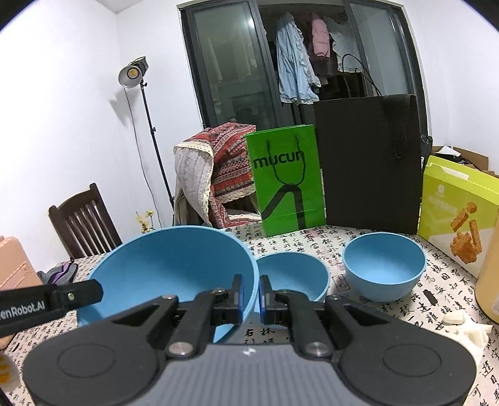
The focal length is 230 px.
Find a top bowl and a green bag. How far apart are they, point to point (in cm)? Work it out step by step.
Top bowl: pixel (383, 264), depth ≈ 39.6 cm
Green bag: pixel (283, 155), depth ≈ 54.9 cm
Difference in the image plane ≈ 30.6 cm
Depth difference = 54.9 − 39.6 = 15.3 cm
Straight-line distance = √(difference in the image plane² + depth difference²) = √(30.6² + 15.3²) = 34.2 cm
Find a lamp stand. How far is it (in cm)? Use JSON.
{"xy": [142, 85], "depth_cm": 141.1}
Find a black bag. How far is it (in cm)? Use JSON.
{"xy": [368, 138], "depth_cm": 45.9}
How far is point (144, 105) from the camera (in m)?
1.471
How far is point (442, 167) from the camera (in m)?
0.355
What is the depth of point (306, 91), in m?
2.232
